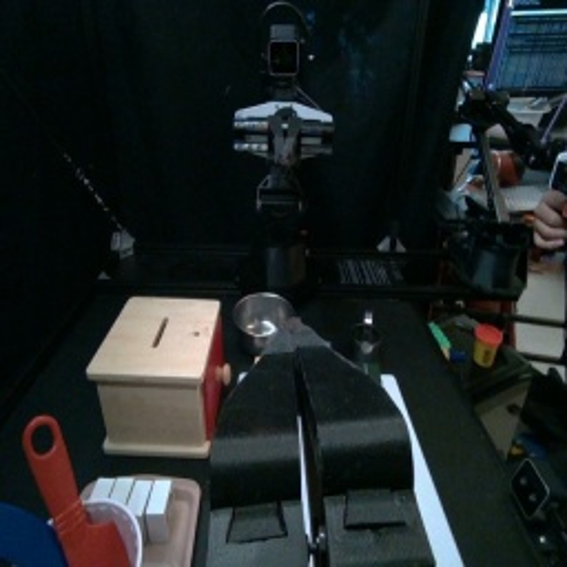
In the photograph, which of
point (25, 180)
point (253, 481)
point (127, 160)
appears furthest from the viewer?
point (127, 160)

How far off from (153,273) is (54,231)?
0.197 metres

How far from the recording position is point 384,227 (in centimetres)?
95.0

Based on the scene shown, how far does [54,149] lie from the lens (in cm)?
66.4

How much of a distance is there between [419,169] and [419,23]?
0.815 feet

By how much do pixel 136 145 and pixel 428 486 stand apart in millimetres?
950

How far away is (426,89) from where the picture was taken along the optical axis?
83.6 cm

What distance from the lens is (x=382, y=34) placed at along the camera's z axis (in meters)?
0.796

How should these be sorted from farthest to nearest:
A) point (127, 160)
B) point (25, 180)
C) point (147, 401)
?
1. point (127, 160)
2. point (25, 180)
3. point (147, 401)

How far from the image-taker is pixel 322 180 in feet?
2.991

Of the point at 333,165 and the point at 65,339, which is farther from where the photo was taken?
the point at 333,165

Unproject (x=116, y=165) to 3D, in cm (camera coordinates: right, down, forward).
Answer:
(-42.8, -23.1, 87.8)

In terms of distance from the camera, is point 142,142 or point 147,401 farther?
point 142,142

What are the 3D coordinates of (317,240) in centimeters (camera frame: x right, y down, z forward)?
(9.1, -9.5, 96.2)

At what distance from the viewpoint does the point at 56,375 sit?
1.781 feet

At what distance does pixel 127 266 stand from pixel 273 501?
2.655ft

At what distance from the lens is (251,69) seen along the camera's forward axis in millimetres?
834

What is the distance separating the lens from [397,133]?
86.7 centimetres

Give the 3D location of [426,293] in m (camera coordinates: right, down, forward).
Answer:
(0.294, 0.012, 0.720)

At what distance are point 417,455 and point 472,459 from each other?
45.7cm

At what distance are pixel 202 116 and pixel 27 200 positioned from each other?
0.417 meters

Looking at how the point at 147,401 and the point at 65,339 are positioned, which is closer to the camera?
the point at 147,401

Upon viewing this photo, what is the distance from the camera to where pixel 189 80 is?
83.9 centimetres
